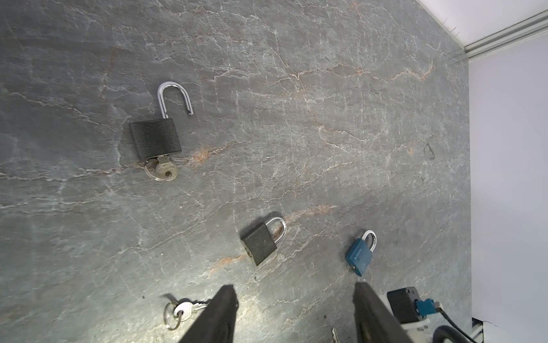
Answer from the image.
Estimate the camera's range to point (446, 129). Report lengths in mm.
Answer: 480mm.
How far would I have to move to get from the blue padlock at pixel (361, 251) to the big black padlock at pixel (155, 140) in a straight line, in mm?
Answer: 279mm.
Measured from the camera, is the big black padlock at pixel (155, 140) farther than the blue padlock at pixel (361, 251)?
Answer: No.
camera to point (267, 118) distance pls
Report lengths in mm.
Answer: 250mm.
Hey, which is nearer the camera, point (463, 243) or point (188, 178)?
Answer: Point (188, 178).
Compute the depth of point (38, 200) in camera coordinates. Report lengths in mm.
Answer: 162mm.
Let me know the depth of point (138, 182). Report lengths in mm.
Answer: 190mm.
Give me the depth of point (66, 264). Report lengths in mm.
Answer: 166mm.
